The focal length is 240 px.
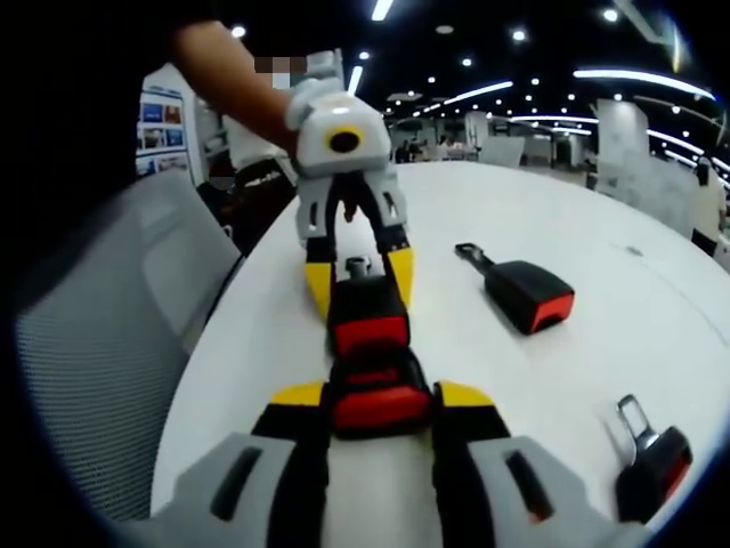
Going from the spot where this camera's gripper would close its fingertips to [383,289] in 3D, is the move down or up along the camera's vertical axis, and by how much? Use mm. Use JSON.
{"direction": "up", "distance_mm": 55}

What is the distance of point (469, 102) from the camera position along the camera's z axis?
178.11 inches

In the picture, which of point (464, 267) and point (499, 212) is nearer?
point (464, 267)

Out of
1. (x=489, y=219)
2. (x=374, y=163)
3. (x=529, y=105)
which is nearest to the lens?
(x=374, y=163)

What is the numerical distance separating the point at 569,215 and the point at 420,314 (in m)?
0.46

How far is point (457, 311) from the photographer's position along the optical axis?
18.0 centimetres

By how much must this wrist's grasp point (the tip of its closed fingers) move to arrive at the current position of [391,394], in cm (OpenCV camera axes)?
(0.4, -1.0, -2.6)

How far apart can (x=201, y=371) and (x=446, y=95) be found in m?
6.78

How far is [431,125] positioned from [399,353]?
658.2cm

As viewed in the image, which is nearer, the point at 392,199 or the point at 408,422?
the point at 408,422

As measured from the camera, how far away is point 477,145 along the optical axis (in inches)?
194.29

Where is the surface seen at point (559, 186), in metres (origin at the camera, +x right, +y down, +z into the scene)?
(0.707, -0.354, 0.667)

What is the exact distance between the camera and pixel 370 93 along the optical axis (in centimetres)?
445.1

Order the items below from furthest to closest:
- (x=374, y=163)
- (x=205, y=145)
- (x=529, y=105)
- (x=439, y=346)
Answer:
(x=529, y=105) > (x=205, y=145) > (x=374, y=163) > (x=439, y=346)

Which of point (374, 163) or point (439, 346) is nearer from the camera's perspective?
point (439, 346)

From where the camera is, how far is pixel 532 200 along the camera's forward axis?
47.9cm

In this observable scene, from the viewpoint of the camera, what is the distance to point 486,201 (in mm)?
472

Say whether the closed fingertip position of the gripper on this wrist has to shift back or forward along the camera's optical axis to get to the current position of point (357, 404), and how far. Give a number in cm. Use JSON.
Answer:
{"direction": "back", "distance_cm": 2.8}

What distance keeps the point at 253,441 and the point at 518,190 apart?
2.520 feet

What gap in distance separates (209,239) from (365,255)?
227 millimetres

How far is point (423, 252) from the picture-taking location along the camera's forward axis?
10.93 inches

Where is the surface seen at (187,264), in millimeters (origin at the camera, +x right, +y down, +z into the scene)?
(-227, -18, 226)

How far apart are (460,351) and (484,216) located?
31.1 centimetres

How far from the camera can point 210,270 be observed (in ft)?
0.87

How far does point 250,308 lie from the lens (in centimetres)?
21.7

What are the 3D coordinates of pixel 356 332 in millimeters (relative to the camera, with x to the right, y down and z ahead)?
(-11, 31, 137)

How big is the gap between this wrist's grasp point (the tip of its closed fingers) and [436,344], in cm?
5.1
